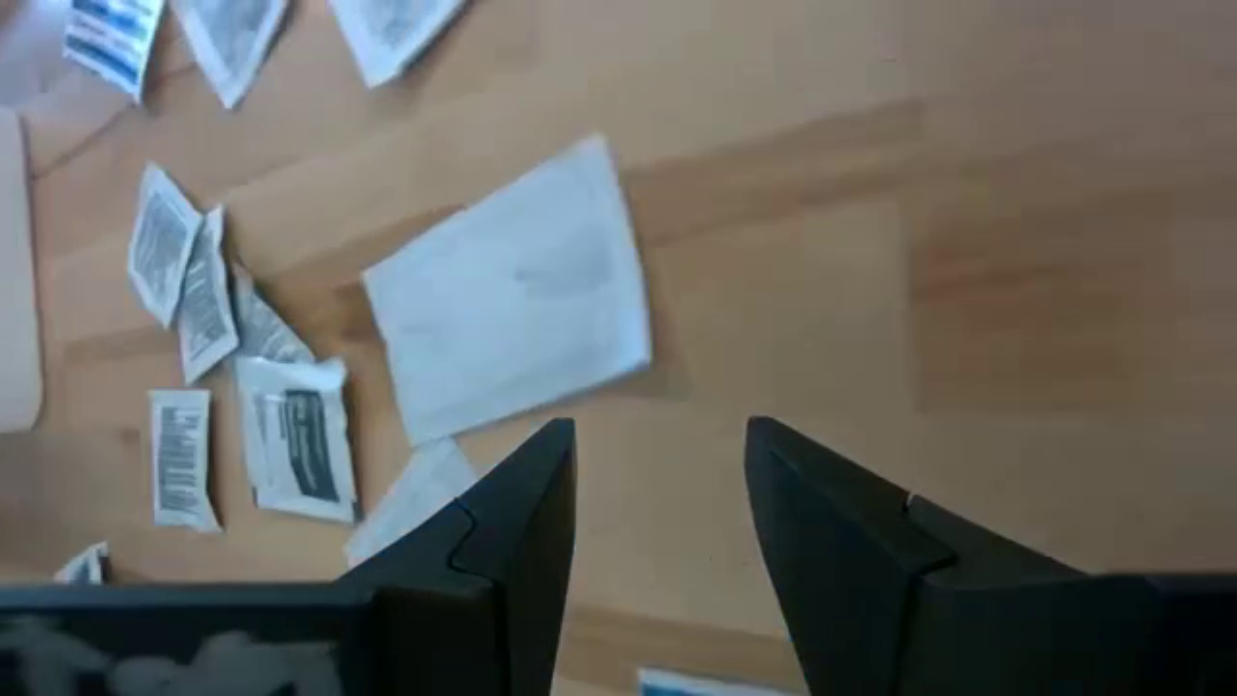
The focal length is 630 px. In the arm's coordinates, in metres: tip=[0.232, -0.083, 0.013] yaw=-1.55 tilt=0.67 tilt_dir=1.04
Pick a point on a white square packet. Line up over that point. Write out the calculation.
White square packet: pixel (515, 287)
Spot straight below the gripper: (718, 439)
Error right in the picture ≈ -0.050 m
Error up in the picture ≈ 0.031 m
Picture right, in the arm's axes = (cos(yaw), sin(yaw)) = (cos(-1.55), sin(-1.55)) = (0.021, -1.000)
Picture up, in the arm's axes = (-sin(yaw), cos(yaw)) = (1.000, 0.021)
Move = error right × picture right + error up × picture up = -0.050 × (0.021, -1.000) + 0.031 × (1.000, 0.021) = (0.030, 0.051) m
New position = tip + move = (0.232, -0.083) + (0.030, 0.051) = (0.262, -0.032) m
Distance to move = √(0.030² + 0.051²) = 0.059 m
Already lined up (within 0.02 m)? 0.059 ≥ 0.02, so no
